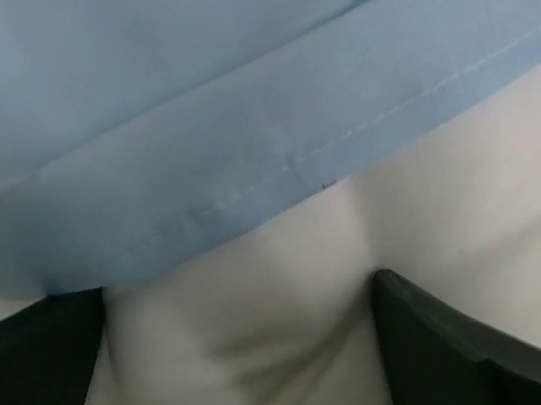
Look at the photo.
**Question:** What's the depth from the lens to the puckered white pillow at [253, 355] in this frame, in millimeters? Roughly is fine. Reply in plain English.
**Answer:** 130 mm, roughly.

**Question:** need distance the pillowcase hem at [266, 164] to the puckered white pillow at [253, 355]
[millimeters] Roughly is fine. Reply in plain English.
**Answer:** ~50 mm

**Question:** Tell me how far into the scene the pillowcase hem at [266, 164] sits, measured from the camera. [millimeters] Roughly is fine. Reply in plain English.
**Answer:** I'd estimate 124 mm.

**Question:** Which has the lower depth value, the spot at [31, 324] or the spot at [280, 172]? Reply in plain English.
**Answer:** Looks like the spot at [31, 324].

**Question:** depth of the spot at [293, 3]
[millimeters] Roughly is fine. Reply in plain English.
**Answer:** I'd say 126 mm.

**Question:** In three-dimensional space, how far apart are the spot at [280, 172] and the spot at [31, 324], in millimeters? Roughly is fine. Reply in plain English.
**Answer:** Close to 65 mm.

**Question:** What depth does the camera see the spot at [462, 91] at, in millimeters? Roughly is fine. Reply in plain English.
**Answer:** 129 mm from the camera.

